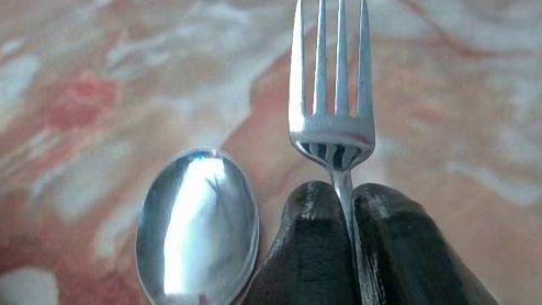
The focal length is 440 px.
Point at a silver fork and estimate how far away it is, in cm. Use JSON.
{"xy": [338, 142], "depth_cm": 14.0}
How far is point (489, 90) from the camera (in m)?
0.168
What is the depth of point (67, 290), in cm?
14.0
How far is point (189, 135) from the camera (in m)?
0.177
